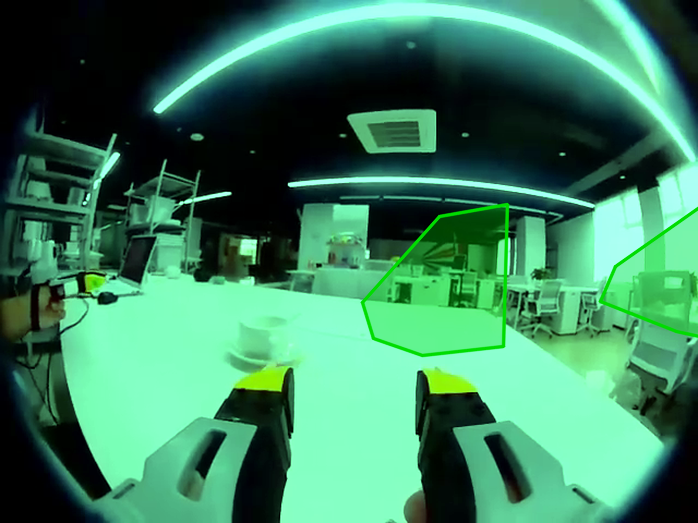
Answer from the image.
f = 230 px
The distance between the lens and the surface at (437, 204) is 5.0 m.
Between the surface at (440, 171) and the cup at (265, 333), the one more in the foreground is the cup at (265, 333).
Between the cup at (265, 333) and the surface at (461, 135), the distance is 3.0 m.
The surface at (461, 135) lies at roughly 2.3 m from the camera.
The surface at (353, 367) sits 0.4 m from the camera.
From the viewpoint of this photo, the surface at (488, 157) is 2.6 m away.
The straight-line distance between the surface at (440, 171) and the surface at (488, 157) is 0.9 m.
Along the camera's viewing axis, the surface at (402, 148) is 2.7 m out.
